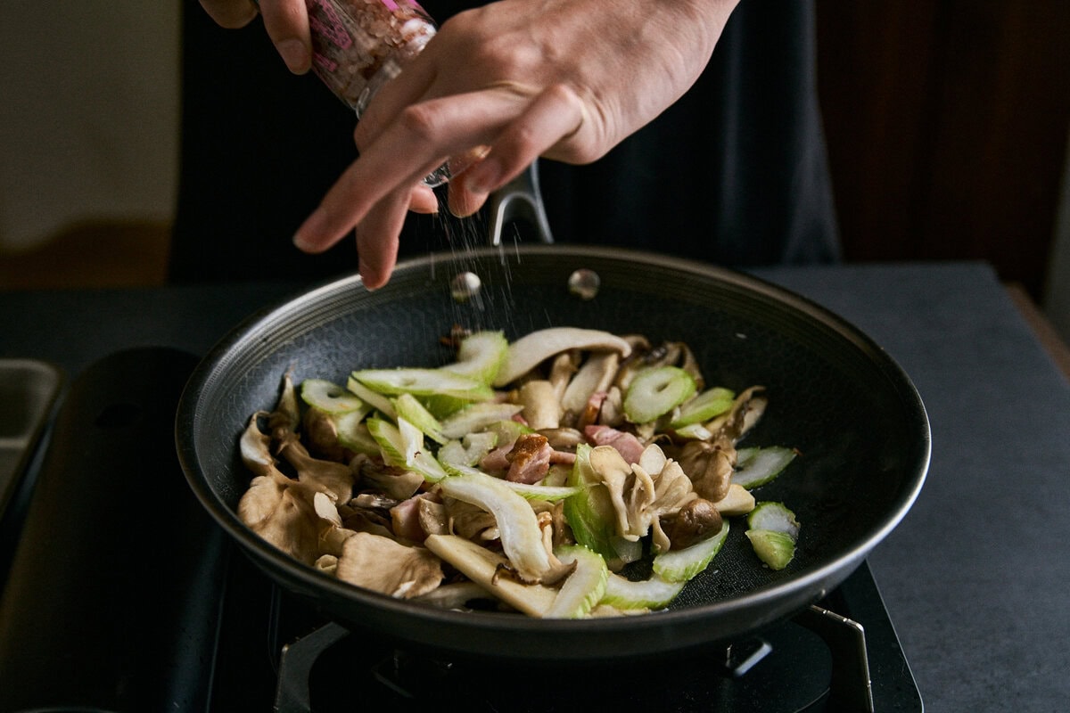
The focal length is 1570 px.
The browned mushroom piece seen at (389, 567) is at a depth of 55.0 cm.
Of the oyster mushroom seen at (276, 500) and the pan rim, the one farther from the camera is the oyster mushroom.
Along its longest axis, the pan rim measures 24.1 cm.
The estimated depth of the king oyster mushroom slice seen at (555, 347) from the camera is 69.3 cm.
